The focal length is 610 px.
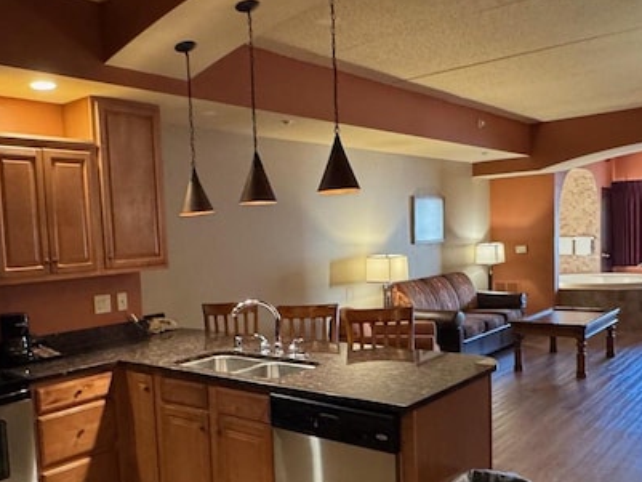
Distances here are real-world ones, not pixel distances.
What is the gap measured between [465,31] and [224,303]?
2.41 metres

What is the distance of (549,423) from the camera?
474 cm

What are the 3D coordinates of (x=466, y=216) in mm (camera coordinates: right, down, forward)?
(1989, -312, 8784)

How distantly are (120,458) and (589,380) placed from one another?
464 cm

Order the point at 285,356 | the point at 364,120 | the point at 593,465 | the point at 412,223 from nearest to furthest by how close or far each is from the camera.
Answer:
the point at 285,356 < the point at 593,465 < the point at 364,120 < the point at 412,223

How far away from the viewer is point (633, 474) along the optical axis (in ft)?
12.4

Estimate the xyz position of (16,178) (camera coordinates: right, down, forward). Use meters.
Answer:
(-1.59, -0.33, 3.07)

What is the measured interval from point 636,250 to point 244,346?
1003cm

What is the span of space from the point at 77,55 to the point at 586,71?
410 cm

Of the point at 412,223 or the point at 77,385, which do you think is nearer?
the point at 77,385

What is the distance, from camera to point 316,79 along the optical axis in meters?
4.63

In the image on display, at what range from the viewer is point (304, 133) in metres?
5.22

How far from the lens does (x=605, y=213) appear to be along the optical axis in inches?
459

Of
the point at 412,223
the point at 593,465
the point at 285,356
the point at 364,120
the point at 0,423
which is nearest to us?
the point at 0,423

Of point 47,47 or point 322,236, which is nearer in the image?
point 47,47

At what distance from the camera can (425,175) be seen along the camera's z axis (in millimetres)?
7843

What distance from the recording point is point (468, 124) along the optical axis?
6.77m

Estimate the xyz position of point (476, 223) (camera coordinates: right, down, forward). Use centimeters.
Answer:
(217, -23, 897)

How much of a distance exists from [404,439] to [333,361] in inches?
33.3

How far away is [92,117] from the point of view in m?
3.42

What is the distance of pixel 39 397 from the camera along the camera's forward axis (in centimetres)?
286

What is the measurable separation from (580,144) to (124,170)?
5.96m
